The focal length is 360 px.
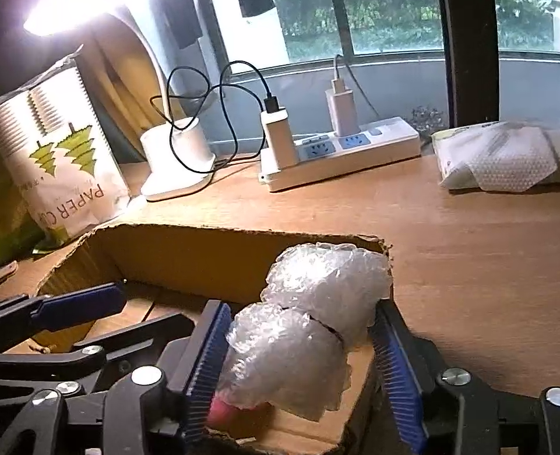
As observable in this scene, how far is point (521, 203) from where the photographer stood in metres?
0.28

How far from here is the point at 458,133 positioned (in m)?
0.36

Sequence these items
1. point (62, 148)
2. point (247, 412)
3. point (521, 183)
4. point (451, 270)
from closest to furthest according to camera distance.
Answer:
point (247, 412) < point (451, 270) < point (521, 183) < point (62, 148)

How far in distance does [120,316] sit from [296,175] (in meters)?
0.24

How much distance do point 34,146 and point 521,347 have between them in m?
0.52

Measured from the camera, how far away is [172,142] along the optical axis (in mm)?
456

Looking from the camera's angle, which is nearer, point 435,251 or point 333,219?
point 435,251

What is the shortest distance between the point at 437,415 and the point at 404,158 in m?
0.37

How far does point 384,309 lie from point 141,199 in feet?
1.44

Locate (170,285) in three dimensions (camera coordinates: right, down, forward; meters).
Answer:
(-0.097, 0.052, 0.305)

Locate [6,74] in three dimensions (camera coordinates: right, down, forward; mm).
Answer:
(-412, -219, 382)

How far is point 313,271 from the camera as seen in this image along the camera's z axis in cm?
11.6

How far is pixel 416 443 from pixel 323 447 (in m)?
0.13

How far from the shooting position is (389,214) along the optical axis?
12.80 inches

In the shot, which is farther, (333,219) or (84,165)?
(84,165)

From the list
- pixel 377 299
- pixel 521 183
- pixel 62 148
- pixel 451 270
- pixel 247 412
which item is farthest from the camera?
pixel 62 148

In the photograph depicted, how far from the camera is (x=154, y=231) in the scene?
0.28m

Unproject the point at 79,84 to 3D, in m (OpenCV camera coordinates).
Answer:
(-0.253, -0.174, 0.372)

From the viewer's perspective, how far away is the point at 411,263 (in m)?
0.27

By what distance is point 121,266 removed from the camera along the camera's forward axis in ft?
1.06

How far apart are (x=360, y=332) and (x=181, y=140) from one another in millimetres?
409

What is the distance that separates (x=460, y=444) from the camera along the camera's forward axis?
0.05 meters

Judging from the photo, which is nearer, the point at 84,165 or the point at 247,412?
the point at 247,412
